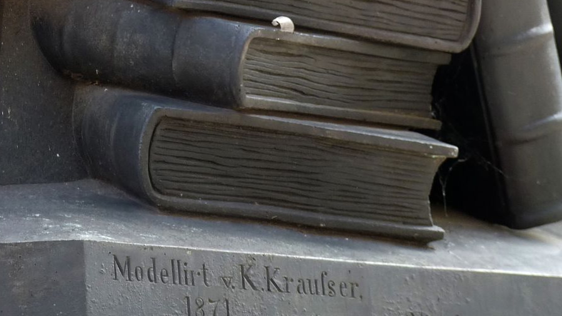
How far is the engraved inscription near 229,283 from where the picture was taken, in feet? The depth is 5.8ft.
Camera-to-thick book near 230,59 range, in feet? It's 6.0ft away.
How far is the stack of book near 247,27 from where the picture was taken, in feet? Estimated at 6.0ft.
The point at 177,264 — depth, in feet? The depth is 5.8ft.
